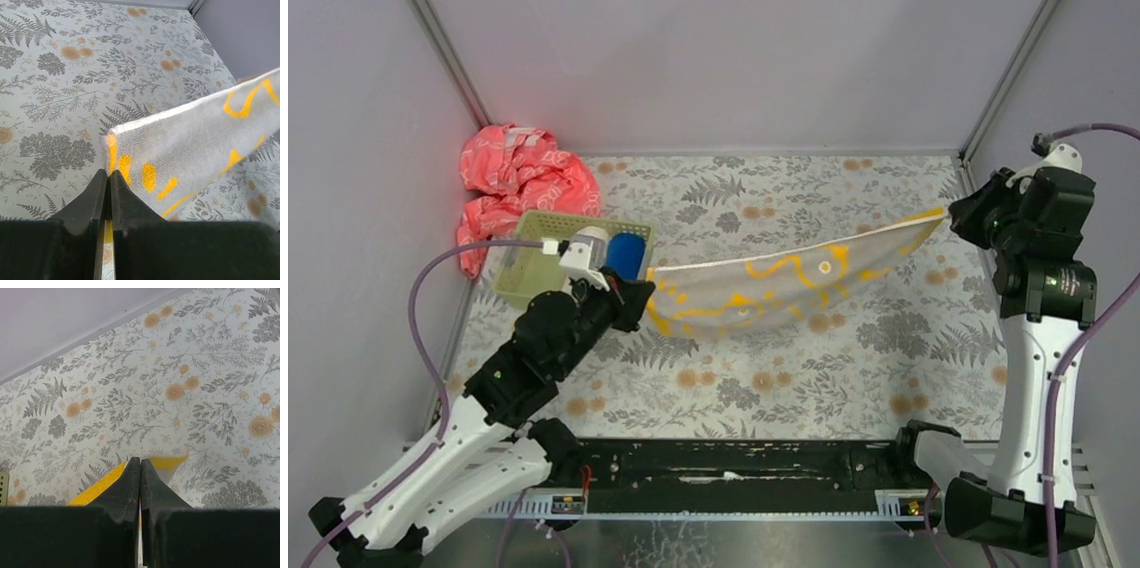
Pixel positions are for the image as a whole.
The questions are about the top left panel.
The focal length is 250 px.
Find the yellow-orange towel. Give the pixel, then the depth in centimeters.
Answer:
(214, 128), 22.0 centimeters

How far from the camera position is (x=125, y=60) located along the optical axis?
2.019ft

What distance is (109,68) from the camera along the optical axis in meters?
0.574

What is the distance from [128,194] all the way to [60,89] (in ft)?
1.409

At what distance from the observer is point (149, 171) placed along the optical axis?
0.578 feet

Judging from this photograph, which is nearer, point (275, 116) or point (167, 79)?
point (275, 116)

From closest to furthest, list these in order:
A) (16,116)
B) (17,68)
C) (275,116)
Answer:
(275,116) < (16,116) < (17,68)

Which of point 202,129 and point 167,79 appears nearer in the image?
point 202,129

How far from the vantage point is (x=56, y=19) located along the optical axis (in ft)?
1.877

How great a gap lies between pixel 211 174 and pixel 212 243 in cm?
19.2

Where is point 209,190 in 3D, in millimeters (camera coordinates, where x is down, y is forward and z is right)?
(106, 541, 143)

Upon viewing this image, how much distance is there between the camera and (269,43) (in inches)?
30.25

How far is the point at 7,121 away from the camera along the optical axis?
1.324ft

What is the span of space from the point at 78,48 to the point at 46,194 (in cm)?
34.7

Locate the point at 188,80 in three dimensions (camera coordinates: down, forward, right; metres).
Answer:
(-0.159, 0.691, 0.127)

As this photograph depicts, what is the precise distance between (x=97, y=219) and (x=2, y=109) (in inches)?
15.99

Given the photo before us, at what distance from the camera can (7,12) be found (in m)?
0.514

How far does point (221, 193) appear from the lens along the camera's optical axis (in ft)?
1.822
